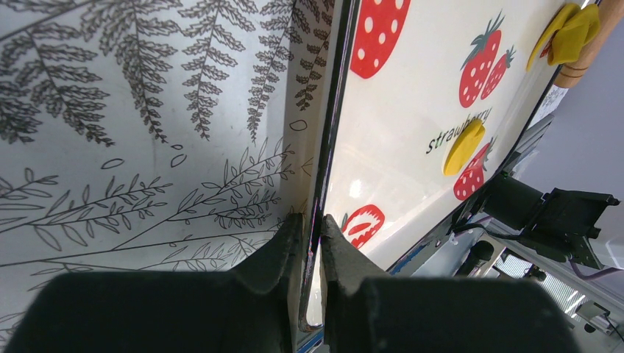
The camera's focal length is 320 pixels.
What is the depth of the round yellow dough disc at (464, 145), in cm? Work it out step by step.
Real size ≈ 5.2 cm
Endpoints: (446, 175), (481, 121)
Size in pixels = √((481 - 446)² + (175 - 121)²) = 64 px
Depth = focal length × real size / size in pixels = 320 × 5.2 / 64 = 26.0 cm
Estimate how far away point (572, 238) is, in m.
0.365
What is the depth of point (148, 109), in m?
0.077
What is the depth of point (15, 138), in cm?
6.3
